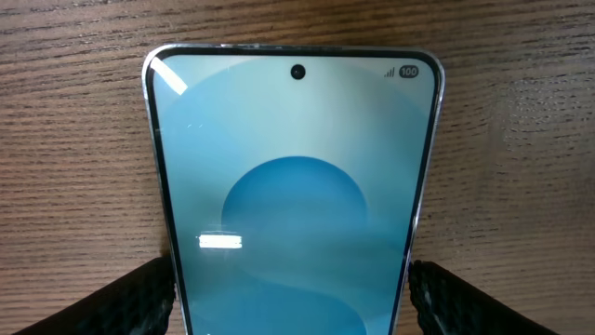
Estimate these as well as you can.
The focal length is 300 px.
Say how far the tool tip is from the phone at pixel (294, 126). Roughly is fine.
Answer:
Approximately 5 cm.
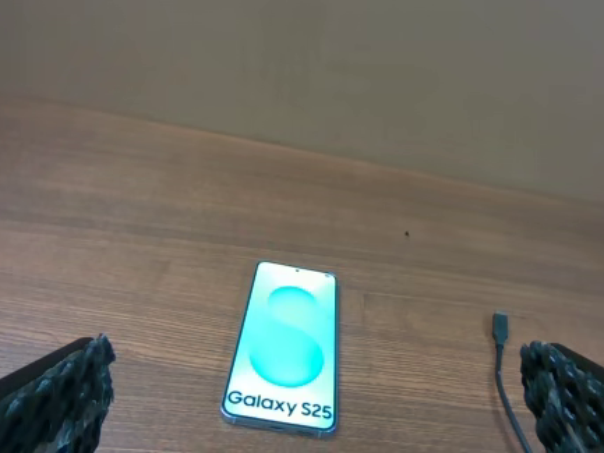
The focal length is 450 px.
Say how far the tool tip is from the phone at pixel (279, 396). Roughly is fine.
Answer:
Approximately 20 cm.
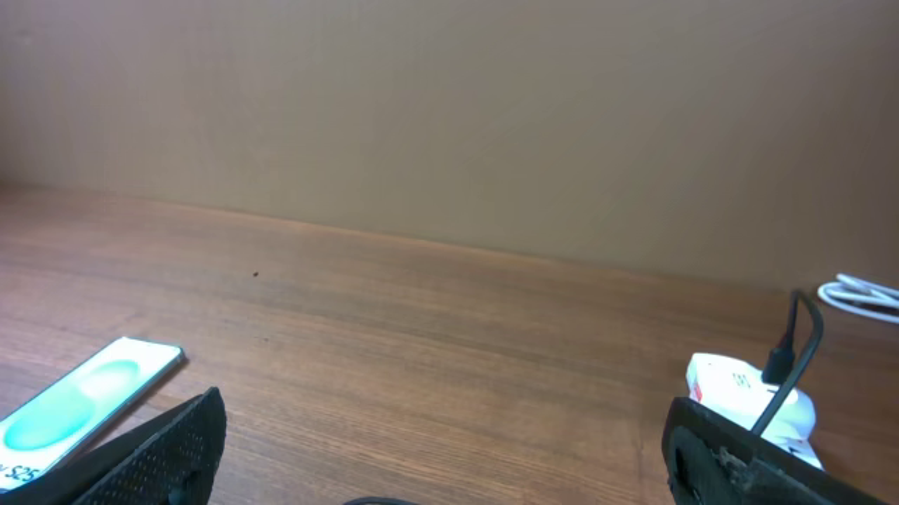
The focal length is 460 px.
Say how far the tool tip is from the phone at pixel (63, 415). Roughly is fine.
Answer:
Approximately 37 cm.
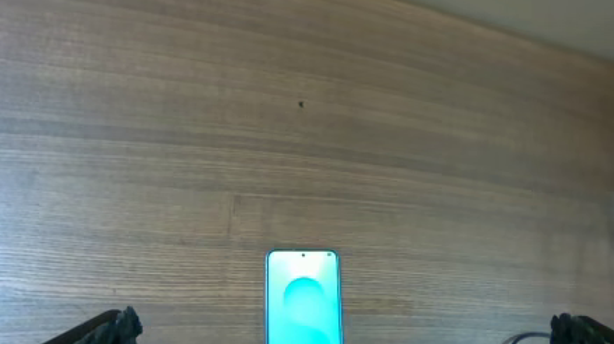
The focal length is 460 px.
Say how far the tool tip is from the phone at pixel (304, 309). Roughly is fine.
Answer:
Approximately 33 cm.
